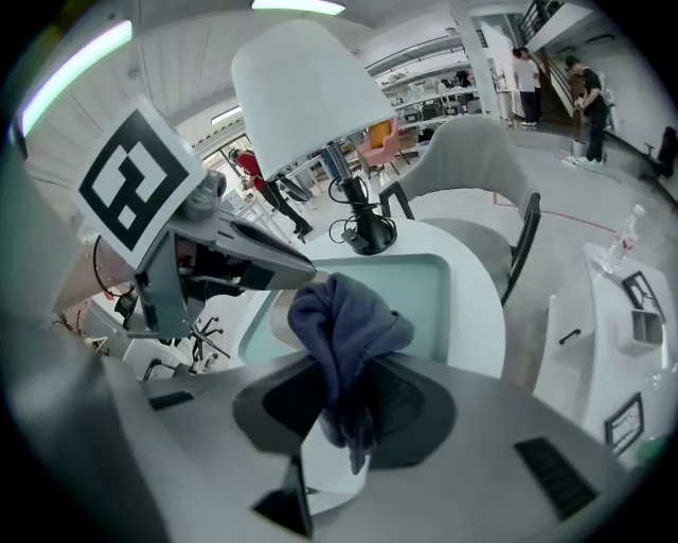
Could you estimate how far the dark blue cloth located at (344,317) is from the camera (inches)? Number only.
3.9
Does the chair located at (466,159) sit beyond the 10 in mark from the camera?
yes
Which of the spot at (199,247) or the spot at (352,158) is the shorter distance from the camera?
spot at (199,247)
